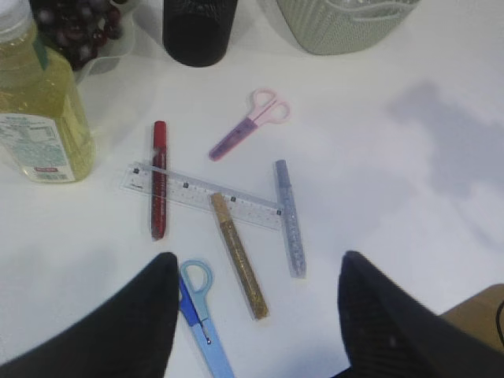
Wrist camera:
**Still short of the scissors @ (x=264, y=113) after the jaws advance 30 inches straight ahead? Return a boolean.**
false

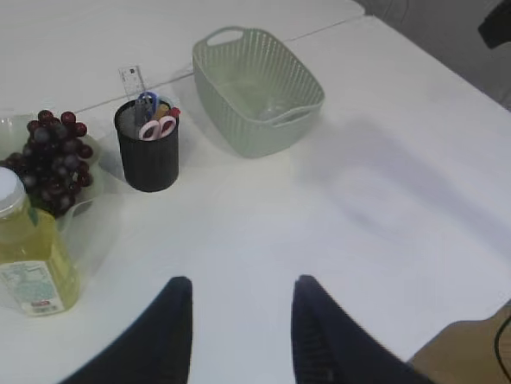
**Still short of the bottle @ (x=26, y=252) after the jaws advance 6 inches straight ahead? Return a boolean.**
true

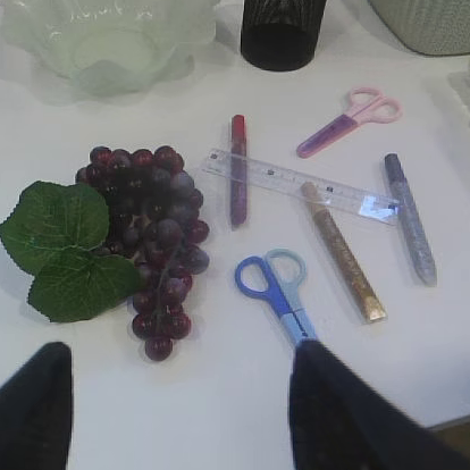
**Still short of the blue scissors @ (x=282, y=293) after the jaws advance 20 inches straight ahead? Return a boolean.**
false

